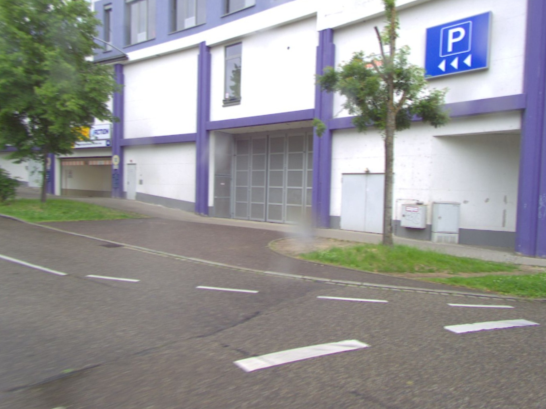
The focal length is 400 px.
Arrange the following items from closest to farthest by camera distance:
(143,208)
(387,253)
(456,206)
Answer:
(387,253), (456,206), (143,208)

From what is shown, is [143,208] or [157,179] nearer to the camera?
[143,208]

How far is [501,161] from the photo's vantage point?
44.4 ft

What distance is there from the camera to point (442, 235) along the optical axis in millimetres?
13252

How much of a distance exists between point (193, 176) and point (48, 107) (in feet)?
26.8

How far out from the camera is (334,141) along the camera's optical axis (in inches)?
635

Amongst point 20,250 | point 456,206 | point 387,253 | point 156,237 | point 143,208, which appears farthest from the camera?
point 143,208

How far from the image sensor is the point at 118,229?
12516mm

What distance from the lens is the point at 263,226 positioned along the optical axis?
50.7 ft

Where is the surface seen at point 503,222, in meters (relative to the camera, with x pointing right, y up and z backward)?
(7.53, -0.58, -13.63)

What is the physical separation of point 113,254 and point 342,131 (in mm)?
10250

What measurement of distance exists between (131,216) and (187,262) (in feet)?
31.2

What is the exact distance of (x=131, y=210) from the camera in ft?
62.6

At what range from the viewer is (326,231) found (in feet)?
46.7

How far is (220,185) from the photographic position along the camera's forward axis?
832 inches

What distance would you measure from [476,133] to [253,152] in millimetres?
10824

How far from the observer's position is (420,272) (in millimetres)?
8880

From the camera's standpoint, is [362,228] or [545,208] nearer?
[545,208]

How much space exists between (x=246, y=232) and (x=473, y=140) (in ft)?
26.1

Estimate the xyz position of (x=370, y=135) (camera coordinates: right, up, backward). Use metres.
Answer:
(3.60, 2.45, -15.07)

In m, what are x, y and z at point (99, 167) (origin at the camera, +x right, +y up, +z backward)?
(-14.01, 2.90, -31.37)

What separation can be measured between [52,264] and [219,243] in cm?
440

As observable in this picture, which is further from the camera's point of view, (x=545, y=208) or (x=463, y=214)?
(x=463, y=214)
